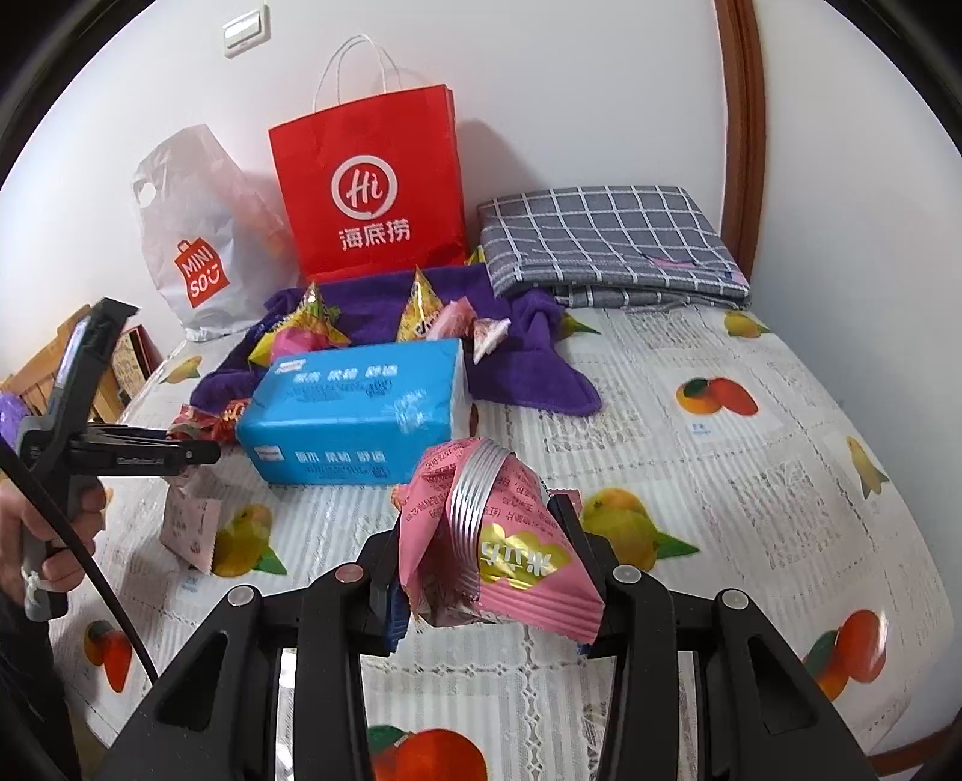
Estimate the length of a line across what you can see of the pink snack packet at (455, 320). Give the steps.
Actual span ≈ 4.7 cm
Edge pixels: (425, 335), (474, 311)
Apparent span = √((474 - 425)² + (335 - 311)²) = 55 px
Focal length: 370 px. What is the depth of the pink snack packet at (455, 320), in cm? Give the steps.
Depth = focal length · actual span / apparent span = 370 · 4.7 / 55 = 31.6 cm
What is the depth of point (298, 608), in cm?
6.6
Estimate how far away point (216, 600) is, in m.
0.165
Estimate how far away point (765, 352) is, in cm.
31.9
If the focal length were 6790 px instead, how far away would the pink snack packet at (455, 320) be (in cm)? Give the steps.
Depth = focal length · actual span / apparent span = 6790 · 4.7 / 55 = 580.2 cm
